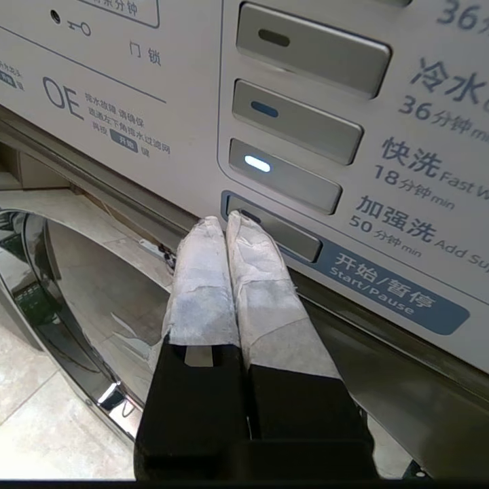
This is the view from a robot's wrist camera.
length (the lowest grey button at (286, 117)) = 3.3 cm
